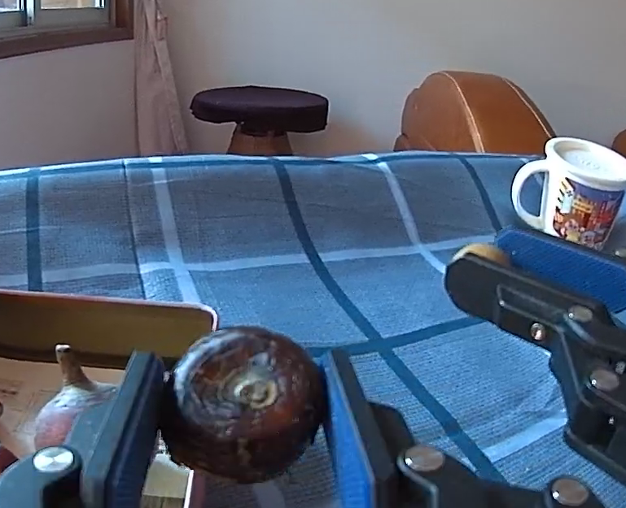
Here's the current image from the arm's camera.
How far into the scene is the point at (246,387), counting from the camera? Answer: Looks like 10.7 cm.
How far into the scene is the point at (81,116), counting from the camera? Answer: Looks like 180.1 cm.
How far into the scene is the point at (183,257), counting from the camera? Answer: Looks like 35.3 cm.
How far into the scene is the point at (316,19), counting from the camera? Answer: Looks like 227.8 cm.
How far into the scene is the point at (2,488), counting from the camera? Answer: Looks like 6.2 cm.
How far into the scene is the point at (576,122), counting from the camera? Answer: Looks like 234.7 cm.
